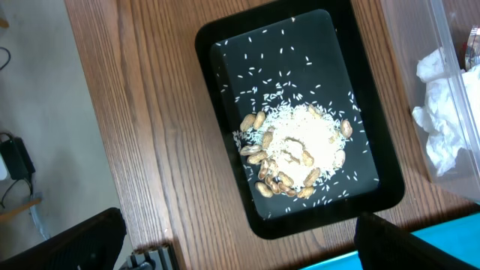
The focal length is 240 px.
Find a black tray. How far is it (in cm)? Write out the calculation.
Position in the image: (324, 17)
Opposite edges: (223, 137), (376, 91)
Apparent size = √((376 − 223)² + (137 − 91)²) = 160 px
True size ≈ 19.3 cm
Depth = focal length × true size / apparent size = 240 × 19.3 / 160 = 28.9 cm
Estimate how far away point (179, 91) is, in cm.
33.3
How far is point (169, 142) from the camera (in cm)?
33.7
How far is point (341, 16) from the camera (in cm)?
29.7
